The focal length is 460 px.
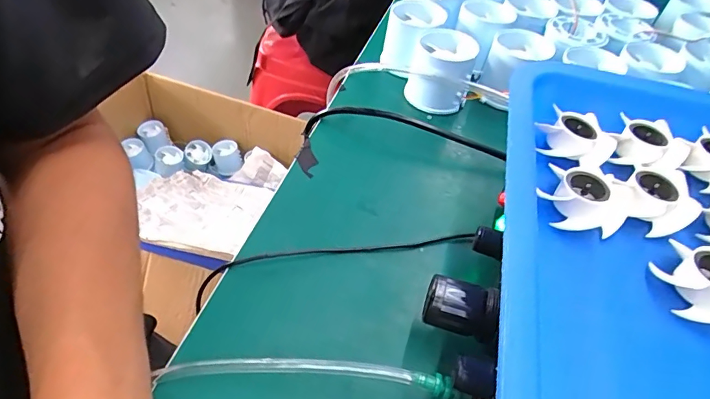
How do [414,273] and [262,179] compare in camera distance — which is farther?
[262,179]

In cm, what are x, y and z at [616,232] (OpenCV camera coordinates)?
(13.3, 1.7, 23.5)

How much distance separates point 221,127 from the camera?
962 millimetres

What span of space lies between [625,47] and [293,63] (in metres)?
0.667

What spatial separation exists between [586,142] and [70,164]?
0.296 m

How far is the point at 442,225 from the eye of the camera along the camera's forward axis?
0.319m

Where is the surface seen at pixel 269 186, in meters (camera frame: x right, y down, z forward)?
(-0.169, -0.026, 0.920)

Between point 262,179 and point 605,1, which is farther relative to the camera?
point 262,179

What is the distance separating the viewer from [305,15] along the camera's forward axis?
88.8cm

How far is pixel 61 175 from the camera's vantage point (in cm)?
26.2

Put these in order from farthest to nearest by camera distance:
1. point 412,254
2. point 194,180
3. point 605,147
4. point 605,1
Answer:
point 194,180, point 605,1, point 412,254, point 605,147

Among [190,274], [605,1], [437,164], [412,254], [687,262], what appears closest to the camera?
[687,262]

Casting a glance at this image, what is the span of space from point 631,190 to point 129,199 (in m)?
0.283

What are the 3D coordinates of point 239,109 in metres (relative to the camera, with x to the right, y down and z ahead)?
(-0.228, -0.177, 0.911)

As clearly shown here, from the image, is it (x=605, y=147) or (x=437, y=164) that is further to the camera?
(x=437, y=164)

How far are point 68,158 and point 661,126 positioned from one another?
1.163ft

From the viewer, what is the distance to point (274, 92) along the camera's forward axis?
1.028 metres

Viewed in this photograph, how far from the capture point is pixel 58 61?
235 millimetres

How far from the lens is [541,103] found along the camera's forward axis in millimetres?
296

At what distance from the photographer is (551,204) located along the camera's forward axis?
240mm

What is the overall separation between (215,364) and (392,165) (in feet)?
0.643

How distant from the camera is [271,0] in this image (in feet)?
2.981

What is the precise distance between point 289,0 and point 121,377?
0.768m
